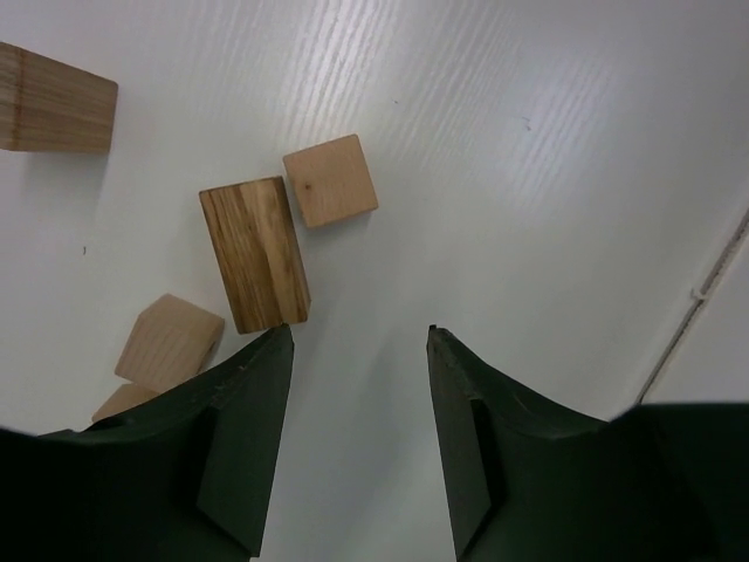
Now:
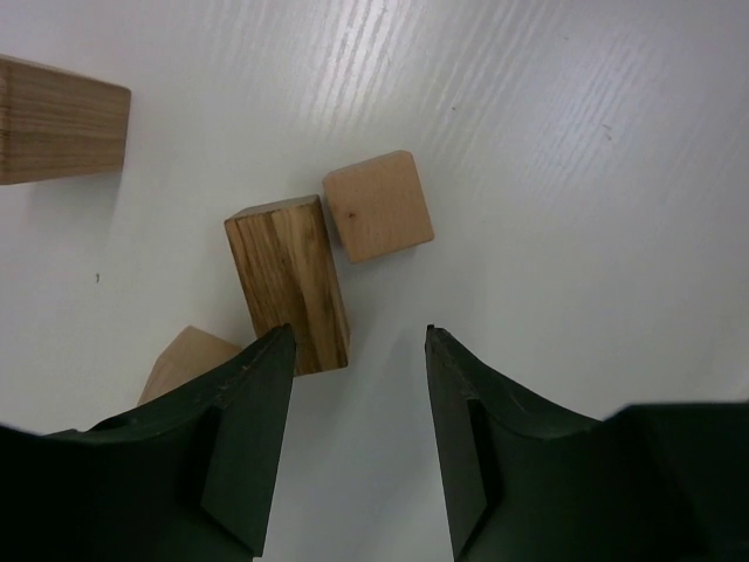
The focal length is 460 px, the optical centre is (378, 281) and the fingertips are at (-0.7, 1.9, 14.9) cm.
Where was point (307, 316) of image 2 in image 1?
[271, 276]
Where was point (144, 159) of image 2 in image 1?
[129, 144]
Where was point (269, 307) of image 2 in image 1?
[238, 268]
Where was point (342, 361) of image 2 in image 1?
[302, 316]
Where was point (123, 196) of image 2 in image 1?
[109, 175]
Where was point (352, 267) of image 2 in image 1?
[309, 232]
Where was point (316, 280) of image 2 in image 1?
[278, 244]
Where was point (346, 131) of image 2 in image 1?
[305, 122]
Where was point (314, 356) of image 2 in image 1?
[277, 312]
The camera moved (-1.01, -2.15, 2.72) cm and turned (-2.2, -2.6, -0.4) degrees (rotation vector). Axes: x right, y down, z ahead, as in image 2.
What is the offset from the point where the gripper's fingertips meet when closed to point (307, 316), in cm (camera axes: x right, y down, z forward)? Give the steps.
Same point in image 1: (271, 276)
Lens distortion: small
Corrected for the turn = (271, 276) rotated by (2.2, 2.6, 0.4) degrees = (293, 258)
Disparity in y = 258 - 316 = -58 px
Pixels from centre = 258 - 281 = -23 px
Depth = (focal length × move down - pixels from centre × move ahead) / disparity = (460 × (-2.15) - (-23) × 2.72) / (-58) = (-989 - (-62.56)) / (-58) = -926.44 / (-58) = 16.0 cm
Right of the camera = (x - centre x) × depth / focal length = (307 - 378) × 16.0 / 460 = -2.5 cm
Down from the camera = (y - centre y) × depth / focal length = (316 - 281) × 16.0 / 460 = 1.2 cm
Offset = (right, down, depth) - fingertips = (-2.5, 1.2, 16.0) - (-0.7, 1.9, 14.9) = (-1.8, -0.7, 1.1) cm
Would the fingertips close on that exact spot? maybe
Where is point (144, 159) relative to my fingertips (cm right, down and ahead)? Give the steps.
Same point in image 1: (129, 144)
Lens distortion: small
Corrected for the turn = (129, 144) rotated by (2.2, 2.6, 0.4) degrees = (154, 126)
Disparity in y = 126 - 159 = -33 px
Pixels from centre = 126 - 281 = -155 px
Depth = (focal length × move down - pixels from centre × move ahead) / disparity = (460 × (-2.15) - (-155) × 2.72) / (-33) = (-989 - (-421.6)) / (-33) = -567.4 / (-33) = 17.2 cm
Right of the camera ≈ -8.9 cm
Down from the camera ≈ -4.6 cm
Offset = (right, down, depth) - fingertips = (-8.9, -4.6, 17.2) - (-0.7, 1.9, 14.9) = (-8.2, -6.5, 2.3) cm
Would the fingertips close on that exact spot? no
